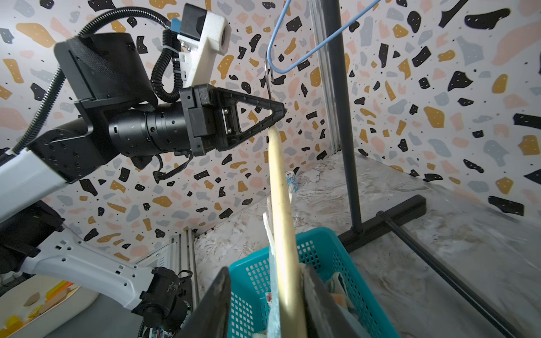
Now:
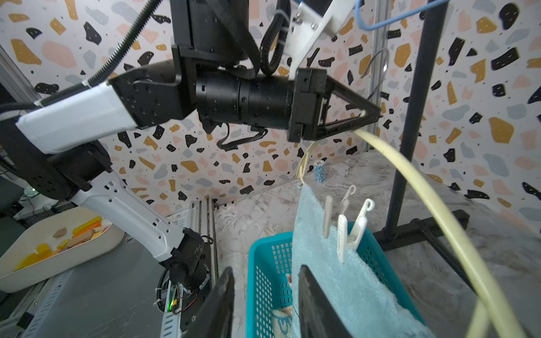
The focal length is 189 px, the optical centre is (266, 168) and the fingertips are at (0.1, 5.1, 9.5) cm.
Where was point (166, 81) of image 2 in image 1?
[79, 134]
